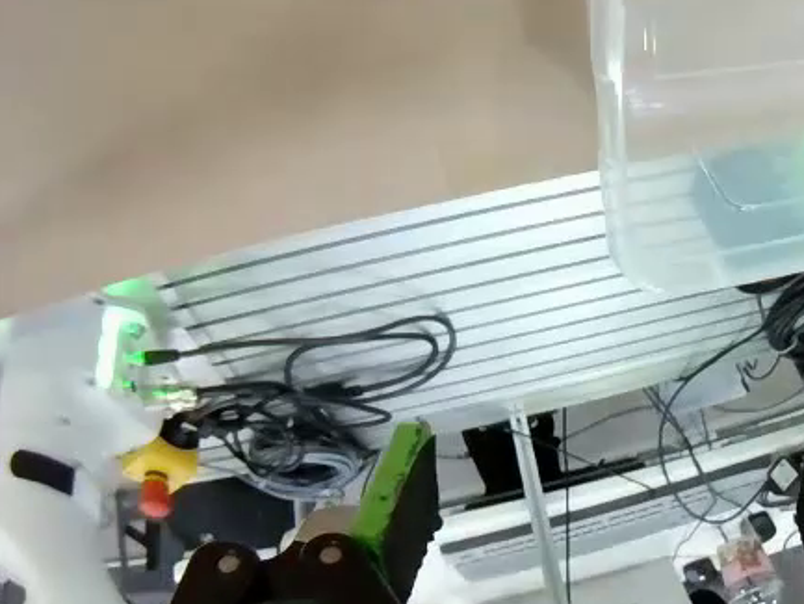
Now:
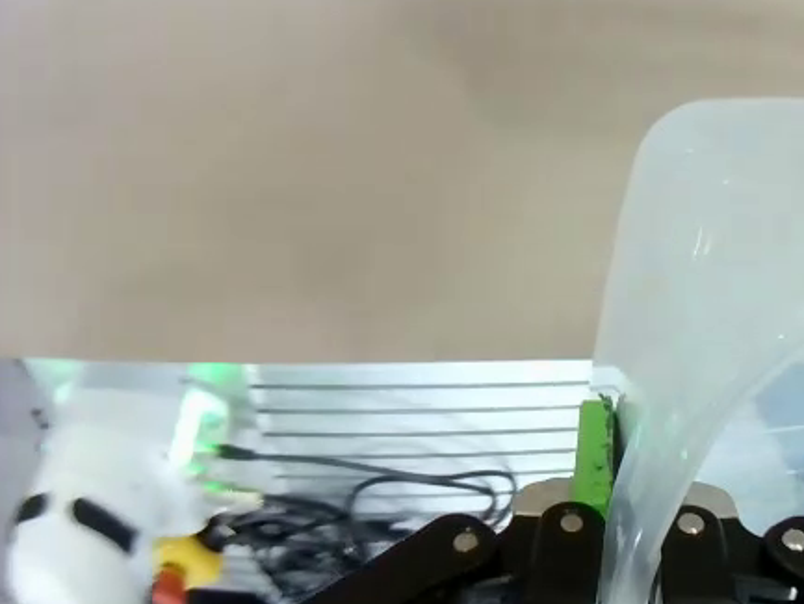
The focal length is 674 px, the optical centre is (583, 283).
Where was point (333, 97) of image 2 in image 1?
[40, 28]
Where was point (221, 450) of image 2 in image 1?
[148, 357]
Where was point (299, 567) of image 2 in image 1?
[268, 445]
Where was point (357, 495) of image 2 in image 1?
[292, 366]
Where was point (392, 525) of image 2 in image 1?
[344, 384]
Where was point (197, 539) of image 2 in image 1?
[165, 443]
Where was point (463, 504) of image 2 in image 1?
[402, 353]
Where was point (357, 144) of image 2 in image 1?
[79, 63]
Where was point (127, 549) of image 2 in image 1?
[67, 488]
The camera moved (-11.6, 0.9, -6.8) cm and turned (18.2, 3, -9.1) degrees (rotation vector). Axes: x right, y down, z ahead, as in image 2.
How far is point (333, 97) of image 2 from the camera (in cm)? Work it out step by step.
Same point in image 1: (40, 28)
Lens distortion: too large to triangulate
Estimated depth ≈ 29.7 cm
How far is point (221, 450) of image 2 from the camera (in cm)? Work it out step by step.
Same point in image 1: (148, 357)
Lens distortion: too large to triangulate
Estimated depth ≈ 53.1 cm
